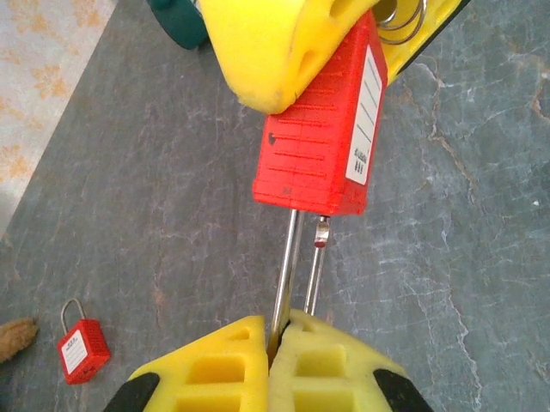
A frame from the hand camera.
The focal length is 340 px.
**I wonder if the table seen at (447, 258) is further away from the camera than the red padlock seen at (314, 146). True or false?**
true

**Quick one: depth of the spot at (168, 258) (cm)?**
33.3 cm

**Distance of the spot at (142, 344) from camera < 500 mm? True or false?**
true

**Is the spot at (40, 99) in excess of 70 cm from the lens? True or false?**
false

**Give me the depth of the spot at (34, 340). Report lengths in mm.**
380 mm

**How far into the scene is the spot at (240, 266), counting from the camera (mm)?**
292 mm

